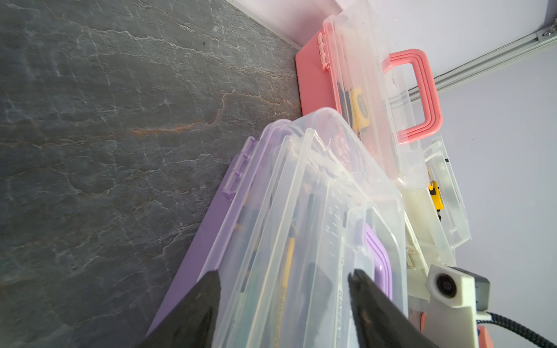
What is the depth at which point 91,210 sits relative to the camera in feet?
0.45

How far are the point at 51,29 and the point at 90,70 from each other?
0.03 m

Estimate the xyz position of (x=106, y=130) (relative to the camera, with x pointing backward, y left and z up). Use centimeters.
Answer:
(-15.0, 13.4, 2.9)

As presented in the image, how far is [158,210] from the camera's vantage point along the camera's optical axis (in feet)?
0.53

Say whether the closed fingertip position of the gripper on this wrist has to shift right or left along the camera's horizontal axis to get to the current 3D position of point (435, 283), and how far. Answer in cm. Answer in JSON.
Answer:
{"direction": "right", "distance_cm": 15.0}

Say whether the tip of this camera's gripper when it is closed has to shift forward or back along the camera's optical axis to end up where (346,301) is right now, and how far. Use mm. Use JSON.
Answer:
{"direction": "forward", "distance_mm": 84}

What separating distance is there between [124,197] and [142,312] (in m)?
0.08

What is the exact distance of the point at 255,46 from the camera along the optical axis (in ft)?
0.94

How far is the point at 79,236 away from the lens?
12.9 centimetres

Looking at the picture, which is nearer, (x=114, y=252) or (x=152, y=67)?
(x=114, y=252)

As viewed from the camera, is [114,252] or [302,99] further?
[302,99]

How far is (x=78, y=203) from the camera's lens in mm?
132

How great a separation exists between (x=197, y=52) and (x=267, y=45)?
0.420 feet

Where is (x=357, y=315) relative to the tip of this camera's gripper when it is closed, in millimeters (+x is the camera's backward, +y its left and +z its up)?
(9, -34, -9)

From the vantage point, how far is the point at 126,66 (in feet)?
0.55

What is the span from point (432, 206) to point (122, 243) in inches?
20.57

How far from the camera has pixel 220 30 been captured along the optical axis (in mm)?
248

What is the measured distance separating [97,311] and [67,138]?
0.11m

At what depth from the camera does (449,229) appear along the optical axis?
0.51 m

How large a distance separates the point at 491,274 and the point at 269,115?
2.376 feet

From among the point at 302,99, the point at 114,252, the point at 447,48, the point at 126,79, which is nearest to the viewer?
the point at 114,252

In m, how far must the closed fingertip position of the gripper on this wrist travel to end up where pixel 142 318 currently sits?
0.12

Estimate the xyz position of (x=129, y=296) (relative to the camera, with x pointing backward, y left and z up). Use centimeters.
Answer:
(-14.0, 10.9, -8.4)

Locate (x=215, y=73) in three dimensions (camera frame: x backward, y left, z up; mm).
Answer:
(-229, 77, 107)

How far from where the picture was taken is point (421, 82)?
264 millimetres

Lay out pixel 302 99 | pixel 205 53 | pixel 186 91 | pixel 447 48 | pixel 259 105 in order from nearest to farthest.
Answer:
pixel 186 91, pixel 205 53, pixel 259 105, pixel 302 99, pixel 447 48
